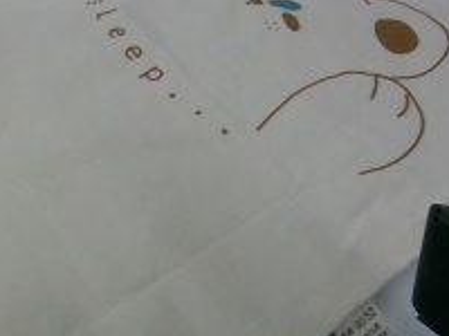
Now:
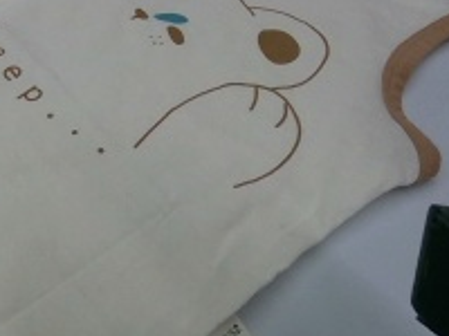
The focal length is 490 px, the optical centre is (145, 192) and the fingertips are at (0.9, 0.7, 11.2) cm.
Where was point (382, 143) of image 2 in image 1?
out of view
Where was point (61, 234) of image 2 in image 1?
[191, 210]
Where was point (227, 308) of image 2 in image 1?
[362, 291]
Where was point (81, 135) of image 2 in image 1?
[205, 116]
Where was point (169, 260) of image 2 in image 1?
[300, 241]
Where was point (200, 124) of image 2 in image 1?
[321, 110]
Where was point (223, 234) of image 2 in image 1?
[352, 218]
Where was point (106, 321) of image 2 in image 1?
[241, 296]
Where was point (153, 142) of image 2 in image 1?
[276, 126]
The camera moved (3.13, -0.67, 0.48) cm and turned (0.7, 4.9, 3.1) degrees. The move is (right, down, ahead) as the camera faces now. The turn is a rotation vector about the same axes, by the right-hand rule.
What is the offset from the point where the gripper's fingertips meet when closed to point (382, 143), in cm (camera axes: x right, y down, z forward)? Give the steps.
Same point in image 1: out of view, so can't triangulate
Depth by eye ≈ 20.4 cm
Right of the camera = (x - centre x) · depth / focal length = (382 - 145) · 20.4 / 490 = 9.9 cm
Down from the camera = (y - centre y) · depth / focal length = (143 - 192) · 20.4 / 490 = -2.0 cm
From the fingertips = (right, down, depth) - fingertips = (9.9, -2.0, 20.4) - (0.9, 0.7, 11.2) = (9.0, -2.7, 9.2) cm
Between the fingers? no
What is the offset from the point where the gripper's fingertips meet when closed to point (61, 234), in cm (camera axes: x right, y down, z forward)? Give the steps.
Same point in image 1: (191, 210)
Lens distortion: small
Corrected for the turn = (191, 210) rotated by (-0.7, -4.9, -3.1) degrees = (150, 215)
Shift in x = 150 - 61 = 89 px
Pixels from centre = 150 - 145 = 5 px
Depth = (focal length · move right - pixels from centre · move ahead) / shift = (490 · 3.13 - 5 · 0.48) / 89 = (1533.7 - 2.4) / 89 = 1531.3 / 89 = 17.2 cm
Right of the camera = (x - centre x) · depth / focal length = (61 - 145) · 17.2 / 490 = -2.9 cm
Down from the camera = (y - centre y) · depth / focal length = (234 - 192) · 17.2 / 490 = 1.5 cm
From the fingertips = (right, down, depth) - fingertips = (-2.9, 1.5, 17.2) - (0.9, 0.7, 11.2) = (-3.8, 0.8, 6.0) cm
Between the fingers? no
